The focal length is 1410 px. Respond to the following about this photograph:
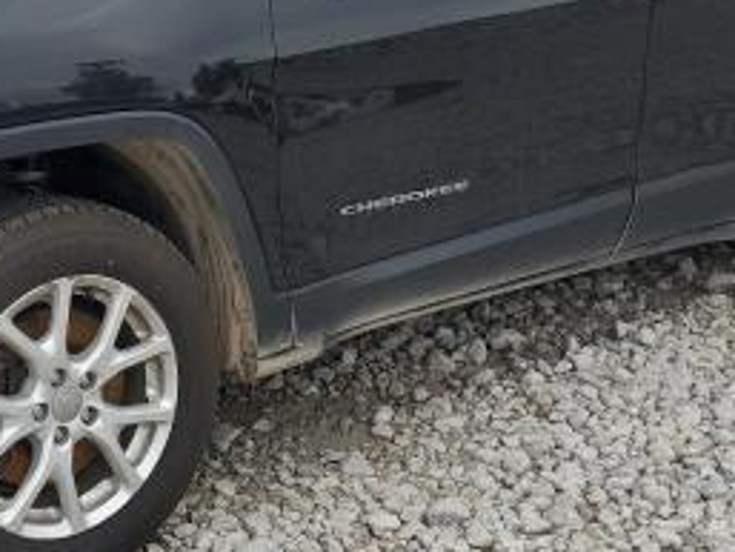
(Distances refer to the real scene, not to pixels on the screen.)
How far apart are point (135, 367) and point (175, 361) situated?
0.28 ft

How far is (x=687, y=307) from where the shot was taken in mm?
4407

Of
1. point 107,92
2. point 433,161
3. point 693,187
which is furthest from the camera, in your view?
point 693,187

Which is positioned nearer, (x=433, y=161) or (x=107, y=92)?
(x=107, y=92)

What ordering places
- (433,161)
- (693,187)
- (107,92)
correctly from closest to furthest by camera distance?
(107,92)
(433,161)
(693,187)

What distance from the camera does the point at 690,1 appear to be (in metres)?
3.72

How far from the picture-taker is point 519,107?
3.37m

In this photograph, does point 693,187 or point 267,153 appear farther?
point 693,187

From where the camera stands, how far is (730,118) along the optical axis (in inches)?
154

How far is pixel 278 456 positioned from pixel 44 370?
3.09ft

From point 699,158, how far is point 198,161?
1616 mm

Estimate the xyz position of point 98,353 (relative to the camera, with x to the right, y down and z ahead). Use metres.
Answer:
(-0.52, 0.15, 2.71)

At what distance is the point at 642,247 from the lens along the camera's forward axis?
3.84m

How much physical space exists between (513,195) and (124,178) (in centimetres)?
99

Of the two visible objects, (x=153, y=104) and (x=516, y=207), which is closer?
(x=153, y=104)

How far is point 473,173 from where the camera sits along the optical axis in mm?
3304

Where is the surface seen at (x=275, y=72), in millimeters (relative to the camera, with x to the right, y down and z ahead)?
(-189, -419, 2886)

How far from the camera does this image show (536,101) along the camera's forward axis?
11.2ft

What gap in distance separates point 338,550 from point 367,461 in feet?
1.29

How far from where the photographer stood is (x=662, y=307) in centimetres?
440

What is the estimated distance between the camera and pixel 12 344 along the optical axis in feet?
8.53

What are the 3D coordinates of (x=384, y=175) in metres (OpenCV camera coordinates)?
(0.04, -0.22, 3.12)

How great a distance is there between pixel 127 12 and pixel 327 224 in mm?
653
